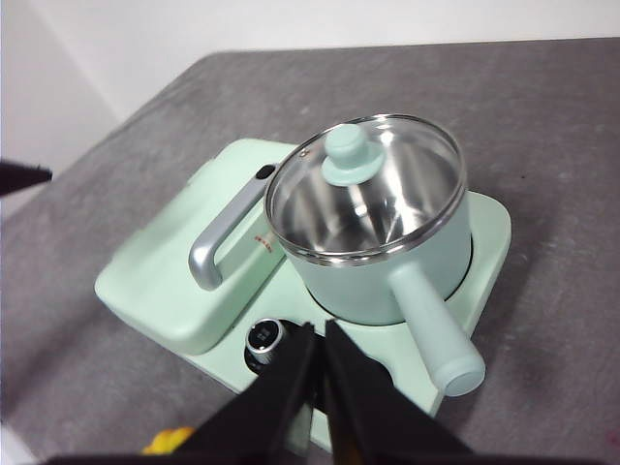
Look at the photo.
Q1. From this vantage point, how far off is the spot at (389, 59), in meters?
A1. 0.753m

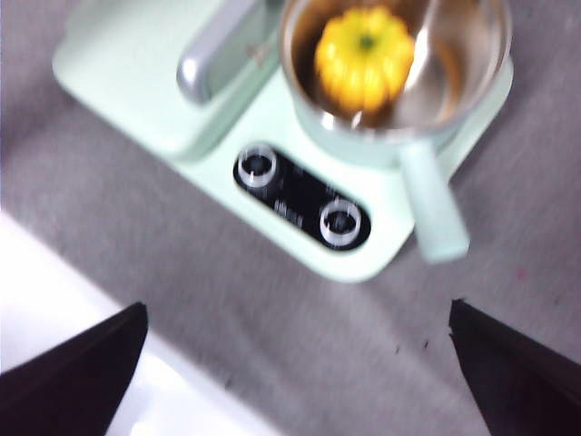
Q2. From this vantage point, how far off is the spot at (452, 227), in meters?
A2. 0.273m

